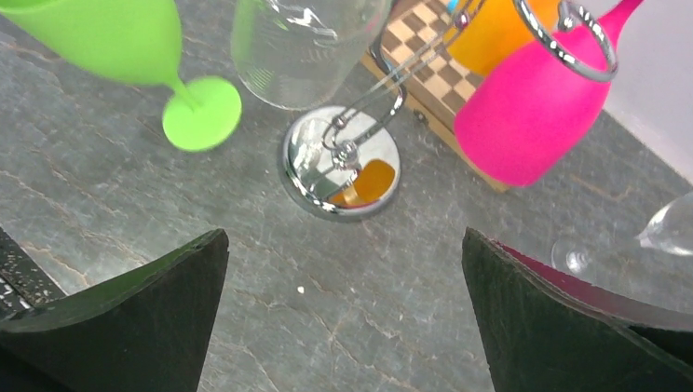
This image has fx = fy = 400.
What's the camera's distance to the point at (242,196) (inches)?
17.1in

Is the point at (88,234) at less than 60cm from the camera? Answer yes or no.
yes

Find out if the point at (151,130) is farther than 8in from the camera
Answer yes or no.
yes

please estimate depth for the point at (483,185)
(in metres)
0.525m

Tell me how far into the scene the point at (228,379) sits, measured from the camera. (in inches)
14.4in

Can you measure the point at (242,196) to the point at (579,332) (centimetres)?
39.3cm

